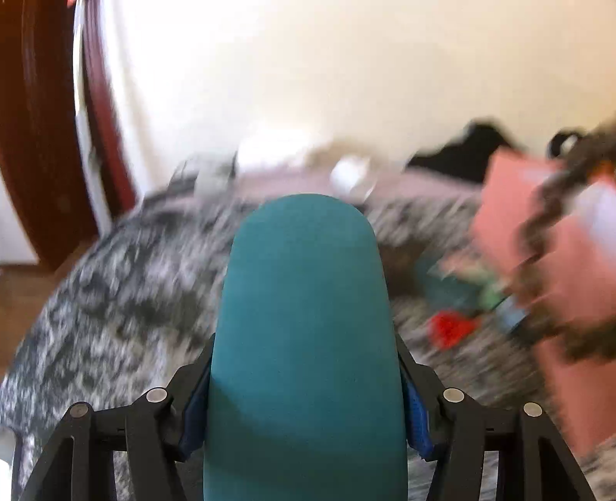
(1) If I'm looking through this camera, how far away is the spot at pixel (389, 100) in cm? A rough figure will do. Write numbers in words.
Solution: Fifty-three centimetres.
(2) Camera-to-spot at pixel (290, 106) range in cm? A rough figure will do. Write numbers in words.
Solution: Fifty-seven centimetres.
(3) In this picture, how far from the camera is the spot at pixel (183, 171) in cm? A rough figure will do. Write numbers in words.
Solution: Sixty-eight centimetres.
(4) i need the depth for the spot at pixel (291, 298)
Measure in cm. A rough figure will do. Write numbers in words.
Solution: Nine centimetres.
